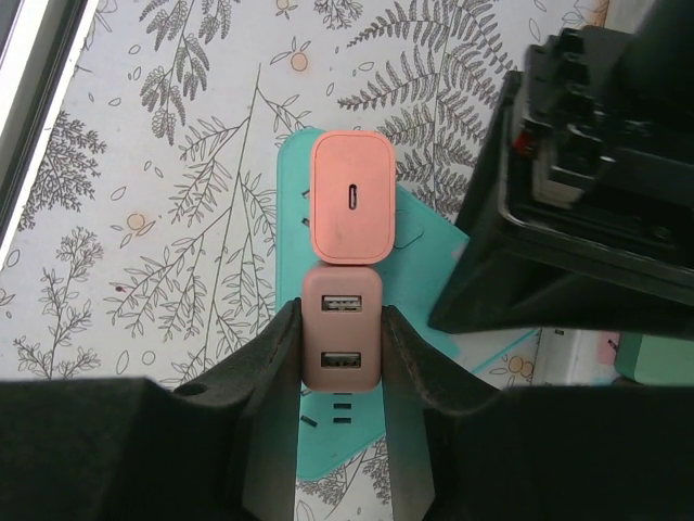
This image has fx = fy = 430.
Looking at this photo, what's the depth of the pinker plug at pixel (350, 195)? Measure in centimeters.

I'd estimate 13.5 cm.

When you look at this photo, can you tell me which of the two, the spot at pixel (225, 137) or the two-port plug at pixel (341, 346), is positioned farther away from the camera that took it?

The more distant is the spot at pixel (225, 137).

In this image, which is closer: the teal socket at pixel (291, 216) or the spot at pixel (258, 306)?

Looks like the teal socket at pixel (291, 216).

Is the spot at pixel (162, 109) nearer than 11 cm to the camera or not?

nope

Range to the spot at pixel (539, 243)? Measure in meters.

0.105 m.

